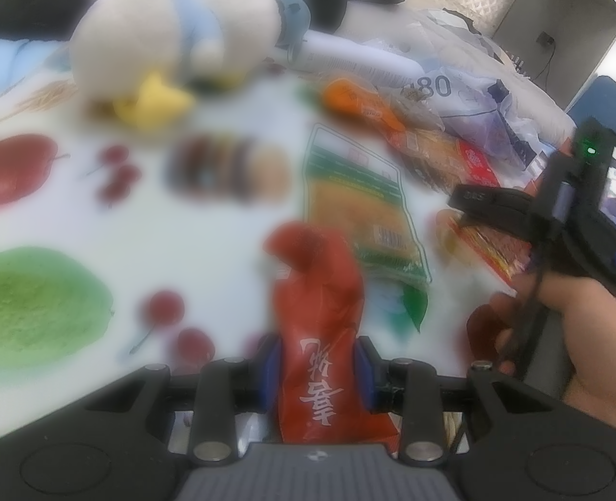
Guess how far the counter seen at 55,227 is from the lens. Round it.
About 18 centimetres

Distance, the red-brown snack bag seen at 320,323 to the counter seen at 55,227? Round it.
About 17 centimetres

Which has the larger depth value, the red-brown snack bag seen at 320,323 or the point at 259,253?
The point at 259,253

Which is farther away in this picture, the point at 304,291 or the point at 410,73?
The point at 410,73

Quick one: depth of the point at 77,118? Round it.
About 25 centimetres

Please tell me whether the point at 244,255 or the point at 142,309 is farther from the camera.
The point at 244,255

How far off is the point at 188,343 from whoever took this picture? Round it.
About 17 centimetres

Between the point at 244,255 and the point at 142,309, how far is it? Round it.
About 7 centimetres

